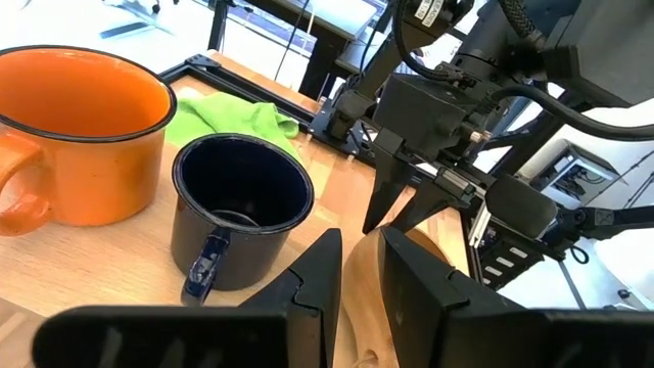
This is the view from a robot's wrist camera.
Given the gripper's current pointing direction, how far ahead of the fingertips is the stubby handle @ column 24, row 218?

100 millimetres.

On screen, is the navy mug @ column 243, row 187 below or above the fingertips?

The navy mug @ column 243, row 187 appears above the fingertips in the 2D image.

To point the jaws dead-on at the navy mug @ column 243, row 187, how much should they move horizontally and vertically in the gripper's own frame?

The sideways and vertical offset from the gripper's axis to the navy mug @ column 243, row 187 is 90 millimetres to the left and 49 millimetres down.

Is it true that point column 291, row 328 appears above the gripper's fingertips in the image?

No.

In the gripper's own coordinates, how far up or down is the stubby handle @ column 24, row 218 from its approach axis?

The up/down move of the end effector in its own frame that lines it up with the stubby handle @ column 24, row 218 is 38 millimetres down.

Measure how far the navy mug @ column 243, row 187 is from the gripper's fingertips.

I estimate 216 millimetres.

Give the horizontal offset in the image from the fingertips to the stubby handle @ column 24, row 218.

214 millimetres to the left to line up with the stubby handle @ column 24, row 218.

